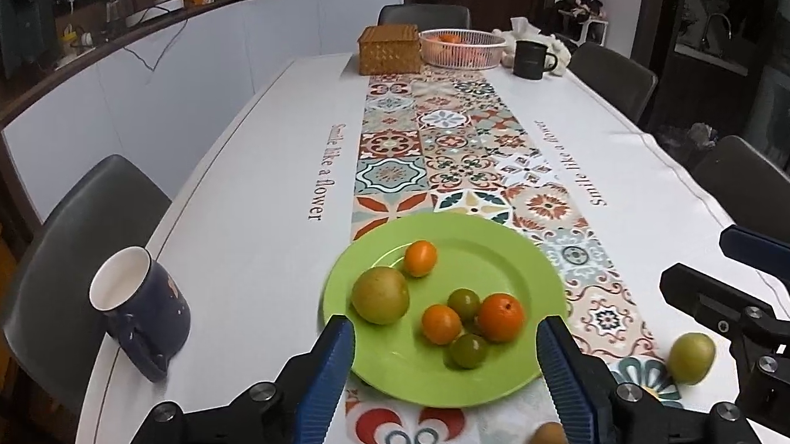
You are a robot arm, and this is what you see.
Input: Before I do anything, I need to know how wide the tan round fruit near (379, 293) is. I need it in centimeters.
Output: Around 4.7 cm, I'd say.
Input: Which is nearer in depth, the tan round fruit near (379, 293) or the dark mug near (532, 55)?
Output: That would be the tan round fruit.
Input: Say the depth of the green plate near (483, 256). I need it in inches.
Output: 14.7 in.
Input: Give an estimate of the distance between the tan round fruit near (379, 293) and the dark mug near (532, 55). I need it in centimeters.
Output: 81.0 cm
